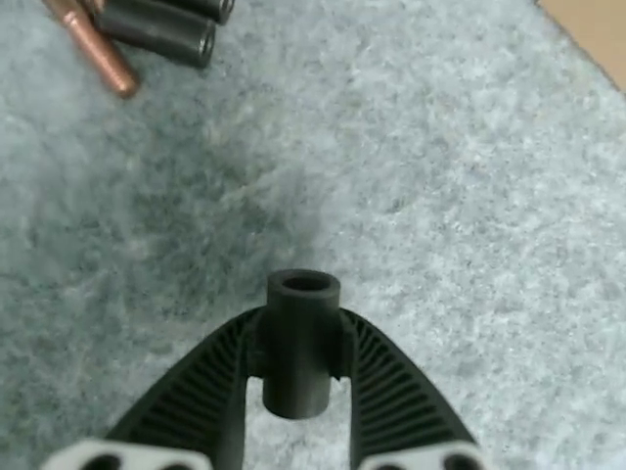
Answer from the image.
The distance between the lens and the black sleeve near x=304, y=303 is 10.6cm.
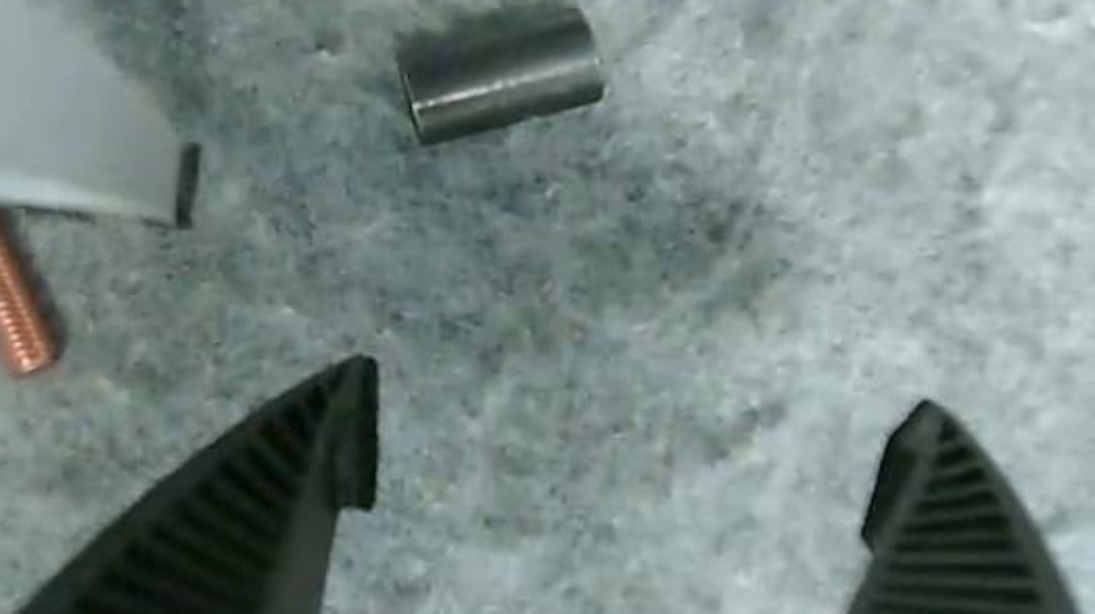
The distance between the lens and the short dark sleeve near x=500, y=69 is 16.2cm.
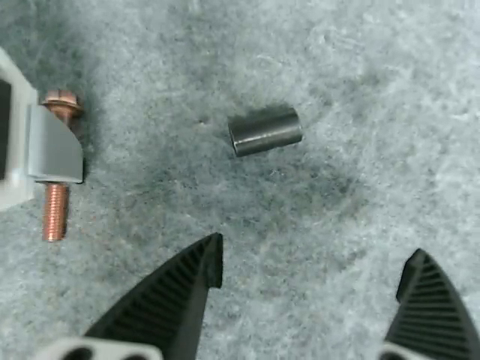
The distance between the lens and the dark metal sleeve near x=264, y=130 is 16.2cm.
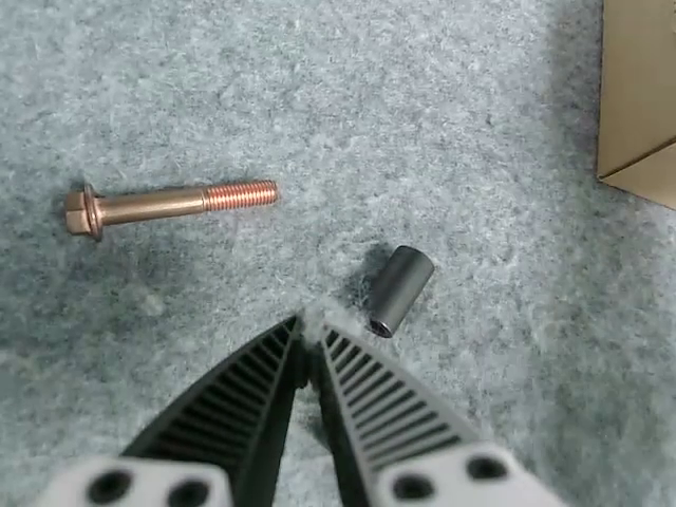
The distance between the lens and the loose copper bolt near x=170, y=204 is 17.4cm.
